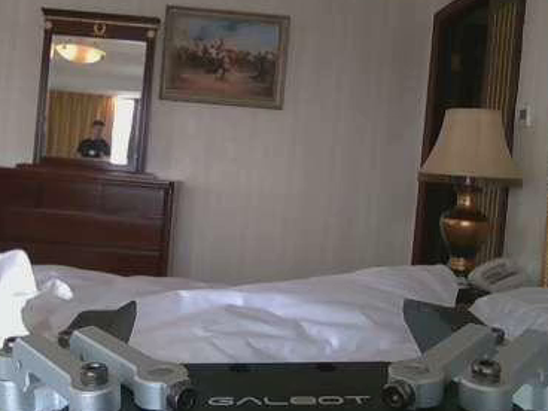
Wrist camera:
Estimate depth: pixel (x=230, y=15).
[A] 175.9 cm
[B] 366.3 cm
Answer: B
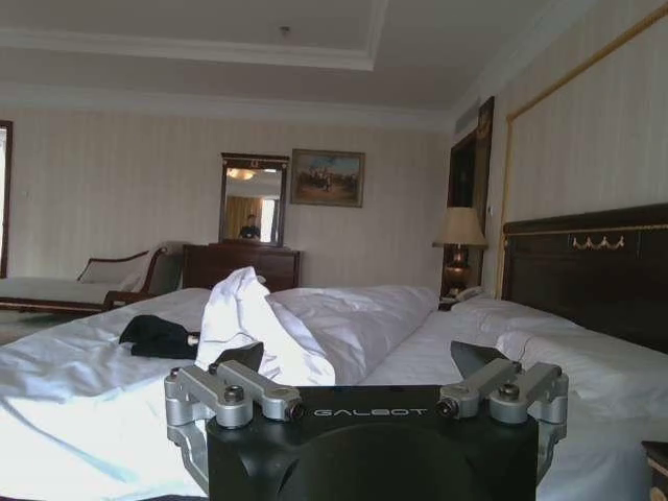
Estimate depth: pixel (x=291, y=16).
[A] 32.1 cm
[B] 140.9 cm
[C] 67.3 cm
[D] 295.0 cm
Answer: D
